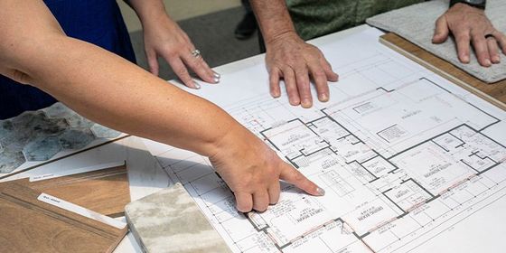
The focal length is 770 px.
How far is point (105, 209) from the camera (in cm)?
106.6
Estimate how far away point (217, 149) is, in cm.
103.8
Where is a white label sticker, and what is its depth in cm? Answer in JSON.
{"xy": [80, 210], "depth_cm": 105.6}
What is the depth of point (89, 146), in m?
1.18
